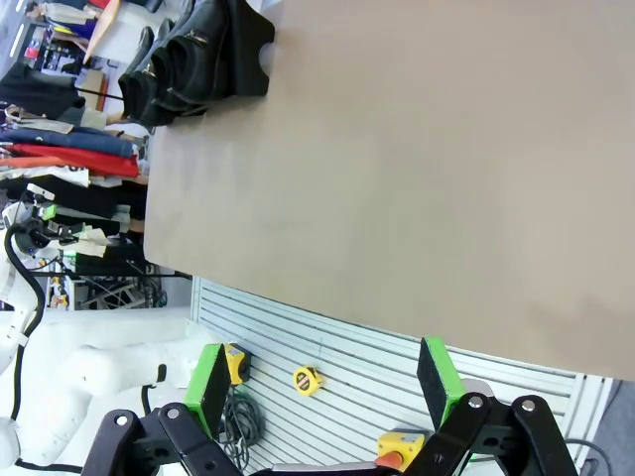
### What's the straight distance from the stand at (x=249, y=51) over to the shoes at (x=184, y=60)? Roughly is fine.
13 centimeters

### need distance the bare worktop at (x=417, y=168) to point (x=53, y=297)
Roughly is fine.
374 centimeters

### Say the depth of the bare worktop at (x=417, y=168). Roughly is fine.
44 centimeters

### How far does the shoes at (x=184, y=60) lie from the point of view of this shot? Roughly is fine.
60 centimeters

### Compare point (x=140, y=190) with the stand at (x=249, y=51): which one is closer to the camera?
the stand at (x=249, y=51)

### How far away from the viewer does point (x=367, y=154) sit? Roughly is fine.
49 centimeters

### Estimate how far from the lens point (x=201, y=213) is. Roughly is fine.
77 centimeters

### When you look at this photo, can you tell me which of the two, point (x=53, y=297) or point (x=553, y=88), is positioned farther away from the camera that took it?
point (x=53, y=297)

